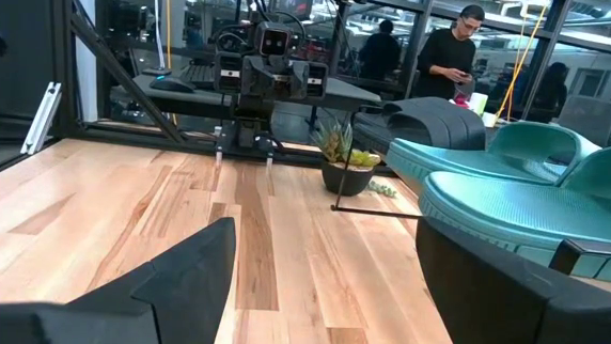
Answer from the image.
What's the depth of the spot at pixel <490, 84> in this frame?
roughly 367.4 cm

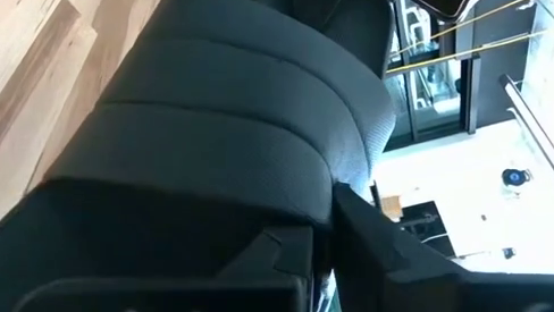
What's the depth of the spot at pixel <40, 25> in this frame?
roughly 29.6 cm

